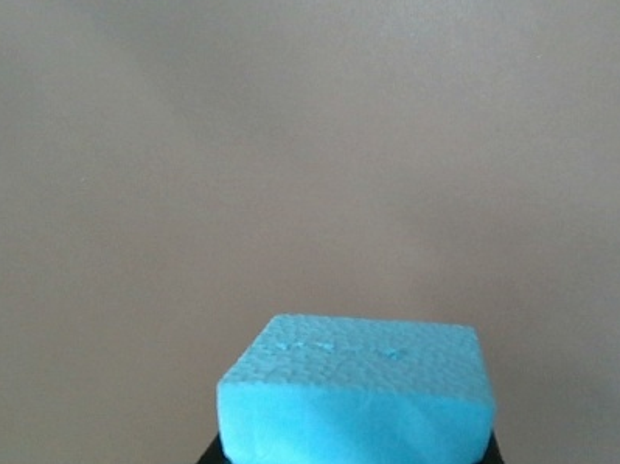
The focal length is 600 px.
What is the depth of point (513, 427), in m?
0.430
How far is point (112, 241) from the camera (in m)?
0.442
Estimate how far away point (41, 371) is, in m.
0.475
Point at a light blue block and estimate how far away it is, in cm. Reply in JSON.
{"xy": [356, 421], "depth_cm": 12.2}
